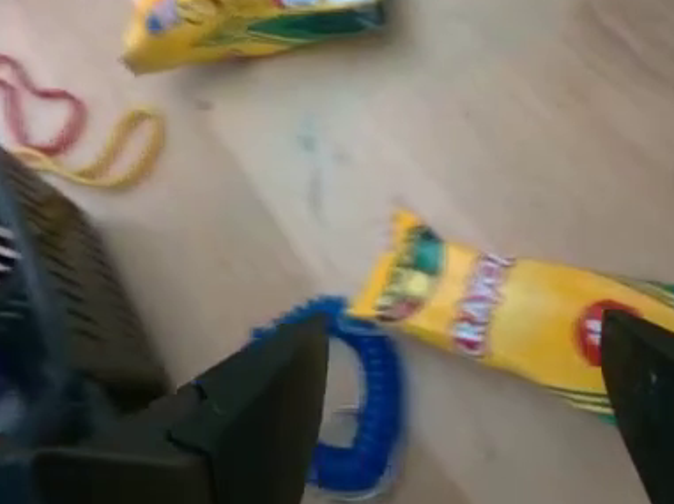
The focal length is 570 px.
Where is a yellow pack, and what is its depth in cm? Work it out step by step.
Pixel: (572, 329)
Endpoints: (555, 391), (586, 270)
Apparent span = sqrt((586 - 555)^2 + (391 - 270)^2) = 125 px
True span ≈ 2.7 cm
Depth = focal length * true span / apparent span = 570 * 2.7 / 125 = 12.3 cm
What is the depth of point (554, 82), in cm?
16.8
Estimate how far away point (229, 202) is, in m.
0.194
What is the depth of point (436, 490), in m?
0.144
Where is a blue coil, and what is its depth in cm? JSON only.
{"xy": [368, 405], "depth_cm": 14.9}
